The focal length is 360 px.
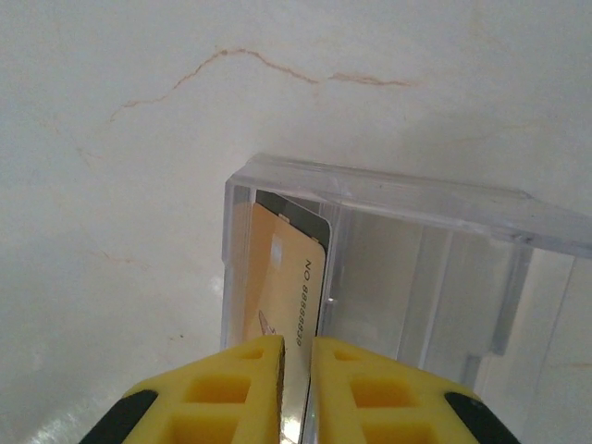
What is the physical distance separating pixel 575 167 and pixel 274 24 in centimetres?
10.5

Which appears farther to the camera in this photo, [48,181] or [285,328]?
[48,181]

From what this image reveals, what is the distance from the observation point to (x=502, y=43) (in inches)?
4.09

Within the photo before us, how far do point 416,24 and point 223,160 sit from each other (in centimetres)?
8.2

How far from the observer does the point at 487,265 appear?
4.57 inches

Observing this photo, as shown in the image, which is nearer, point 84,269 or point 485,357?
point 485,357

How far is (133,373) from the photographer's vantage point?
0.186 m

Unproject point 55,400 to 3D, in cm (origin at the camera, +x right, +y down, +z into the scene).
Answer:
(-14.4, 10.7, 21.6)

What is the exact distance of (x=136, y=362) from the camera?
184 millimetres

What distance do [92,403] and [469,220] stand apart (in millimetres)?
217

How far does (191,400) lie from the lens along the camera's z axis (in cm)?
6.6

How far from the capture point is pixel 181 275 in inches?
6.39

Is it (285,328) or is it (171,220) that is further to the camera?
(171,220)

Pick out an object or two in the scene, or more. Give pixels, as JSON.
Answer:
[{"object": "tan credit card", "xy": [276, 278]}, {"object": "black card", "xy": [298, 211]}, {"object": "clear plastic case", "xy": [425, 251]}]

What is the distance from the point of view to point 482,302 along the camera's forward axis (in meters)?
0.119

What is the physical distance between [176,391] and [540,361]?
0.372 ft

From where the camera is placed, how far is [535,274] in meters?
0.112

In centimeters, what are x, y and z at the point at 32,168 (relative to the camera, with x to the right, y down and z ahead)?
(-13.4, -2.7, 18.5)
